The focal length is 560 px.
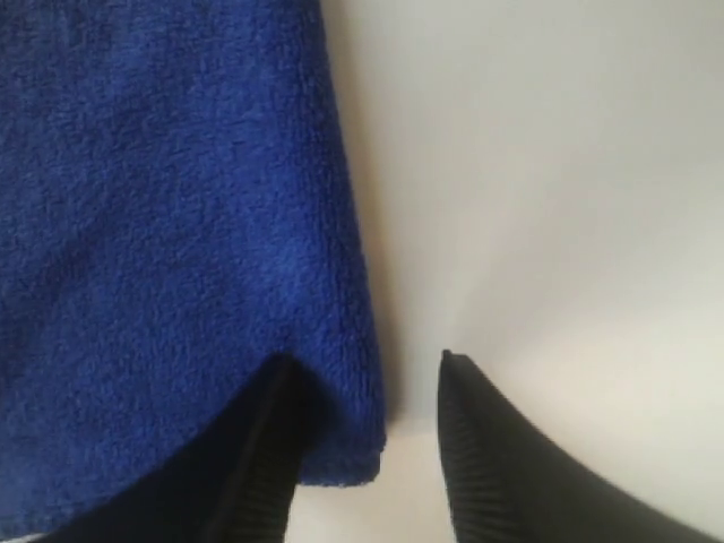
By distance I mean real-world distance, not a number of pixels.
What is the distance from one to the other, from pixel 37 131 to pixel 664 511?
169 millimetres

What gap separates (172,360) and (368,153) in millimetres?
62

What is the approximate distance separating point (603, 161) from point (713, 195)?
2.8 centimetres

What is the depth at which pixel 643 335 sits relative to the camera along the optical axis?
0.443 ft

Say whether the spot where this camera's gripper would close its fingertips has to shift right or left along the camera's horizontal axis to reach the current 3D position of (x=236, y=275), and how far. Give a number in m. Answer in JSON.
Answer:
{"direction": "left", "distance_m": 0.028}

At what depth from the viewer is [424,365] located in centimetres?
13.1

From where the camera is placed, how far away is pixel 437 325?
0.130m

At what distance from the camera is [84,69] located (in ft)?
0.382

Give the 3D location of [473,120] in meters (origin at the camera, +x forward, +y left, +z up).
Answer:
(0.127, -0.026, 0.029)

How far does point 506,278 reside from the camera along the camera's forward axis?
13.1cm

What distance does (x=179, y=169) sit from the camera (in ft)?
0.387

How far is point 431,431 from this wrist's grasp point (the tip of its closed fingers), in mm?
23

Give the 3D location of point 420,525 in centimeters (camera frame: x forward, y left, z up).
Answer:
(13.4, -1.4, -6.6)

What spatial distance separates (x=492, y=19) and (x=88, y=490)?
13.5 centimetres

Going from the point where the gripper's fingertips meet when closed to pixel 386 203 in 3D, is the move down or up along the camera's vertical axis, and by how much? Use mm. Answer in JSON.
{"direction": "up", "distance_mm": 42}

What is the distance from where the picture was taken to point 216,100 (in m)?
0.117

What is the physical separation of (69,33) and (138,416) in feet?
0.266

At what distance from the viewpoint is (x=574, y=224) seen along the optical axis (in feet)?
0.431

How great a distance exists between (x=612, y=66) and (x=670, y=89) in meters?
0.015

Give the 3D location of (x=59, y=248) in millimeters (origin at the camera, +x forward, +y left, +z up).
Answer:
(117, 63, 0)

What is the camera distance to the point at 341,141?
0.119 m

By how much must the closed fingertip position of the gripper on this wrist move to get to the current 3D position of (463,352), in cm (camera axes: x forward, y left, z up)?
(1.2, -2.3, 0.7)
